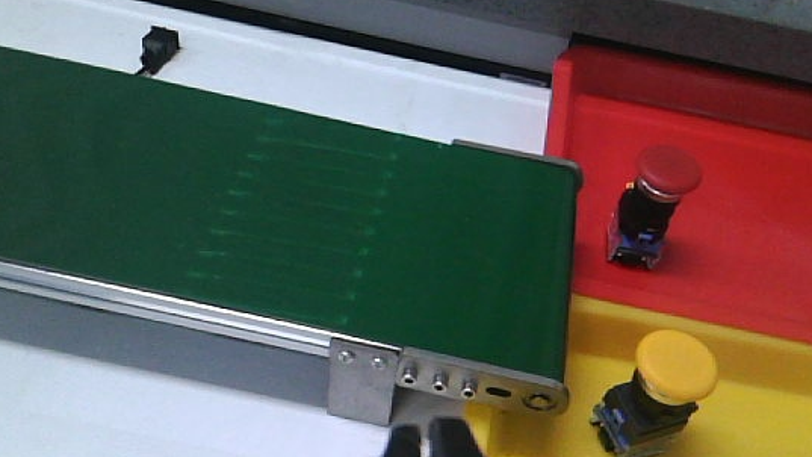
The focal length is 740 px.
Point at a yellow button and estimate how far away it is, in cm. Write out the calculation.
Pixel: (676, 363)
Opposite edges: (665, 329), (689, 401)
Apparent size = sqrt((689 - 665)^2 + (401 - 329)^2) = 76 px
True size: about 3.6 cm
Depth = focal length * true size / apparent size = 740 * 3.6 / 76 = 35.1 cm
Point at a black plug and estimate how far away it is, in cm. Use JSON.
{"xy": [159, 44], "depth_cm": 55.8}
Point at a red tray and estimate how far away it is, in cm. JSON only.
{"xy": [790, 245], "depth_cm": 51.1}
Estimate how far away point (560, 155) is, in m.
0.511
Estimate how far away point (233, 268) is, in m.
0.361
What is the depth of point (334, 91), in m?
0.567
